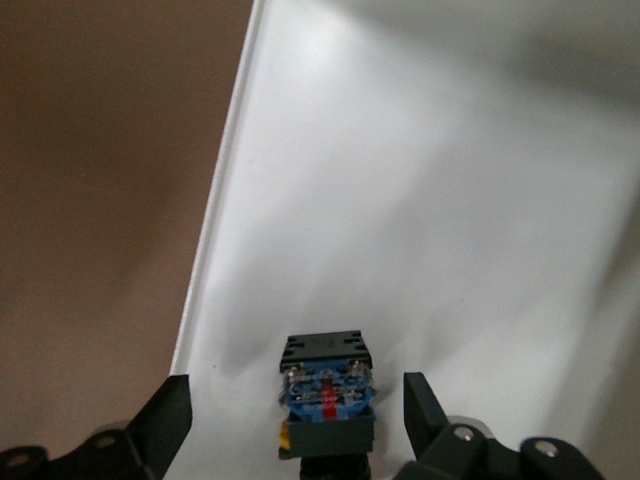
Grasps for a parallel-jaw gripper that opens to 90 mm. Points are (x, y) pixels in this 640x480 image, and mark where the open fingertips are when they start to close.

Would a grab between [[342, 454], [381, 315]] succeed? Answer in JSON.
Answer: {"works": true}

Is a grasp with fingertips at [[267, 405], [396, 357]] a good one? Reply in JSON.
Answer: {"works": true}

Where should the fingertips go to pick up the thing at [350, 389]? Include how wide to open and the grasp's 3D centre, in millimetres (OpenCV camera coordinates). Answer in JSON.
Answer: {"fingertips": [[268, 388], [392, 377]], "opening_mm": 69, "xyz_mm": [4, 78, 213]}

